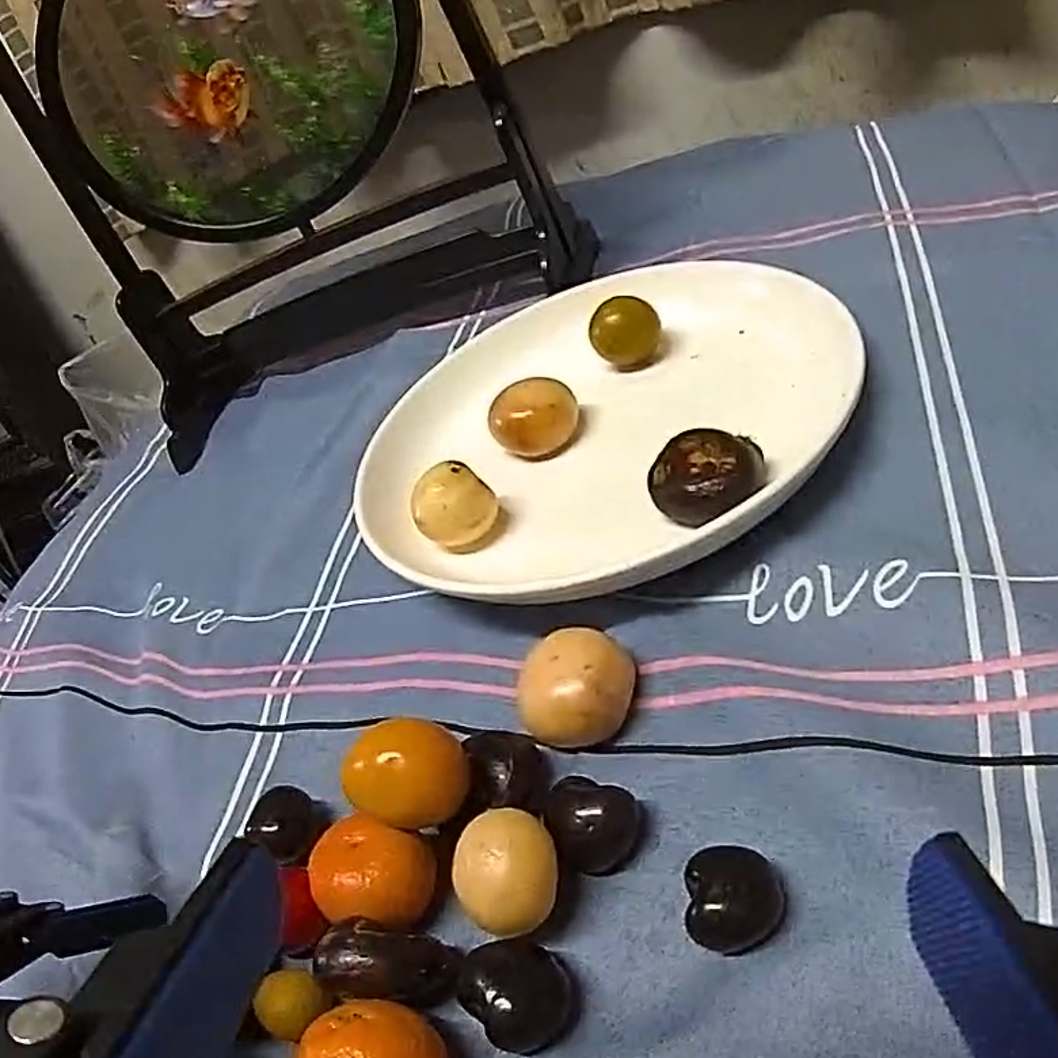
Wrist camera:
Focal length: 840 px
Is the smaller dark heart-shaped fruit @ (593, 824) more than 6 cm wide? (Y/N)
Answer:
N
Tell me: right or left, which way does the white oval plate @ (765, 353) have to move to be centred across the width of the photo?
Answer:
Left
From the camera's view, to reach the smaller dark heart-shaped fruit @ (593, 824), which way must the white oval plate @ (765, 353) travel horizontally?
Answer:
Left
